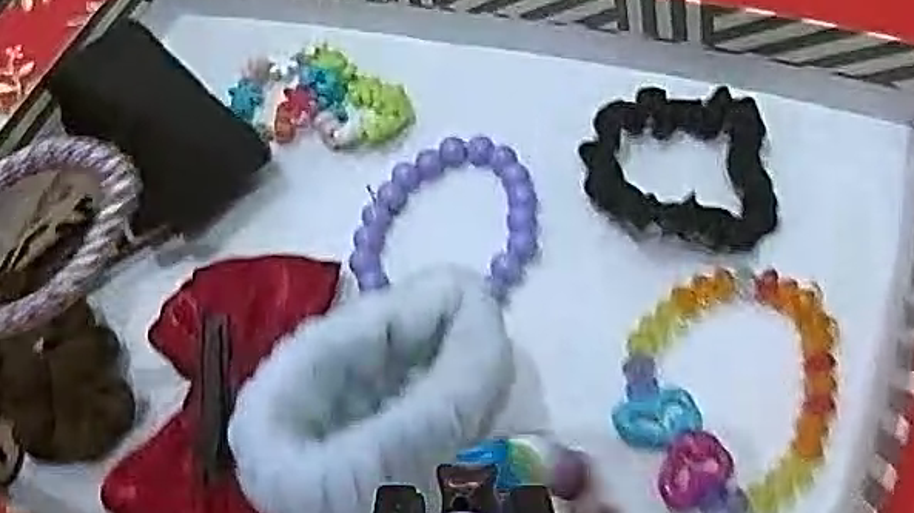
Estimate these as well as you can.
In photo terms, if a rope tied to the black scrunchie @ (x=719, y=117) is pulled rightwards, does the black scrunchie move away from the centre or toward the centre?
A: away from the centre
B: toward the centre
A
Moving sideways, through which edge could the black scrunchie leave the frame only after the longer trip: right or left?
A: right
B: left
B
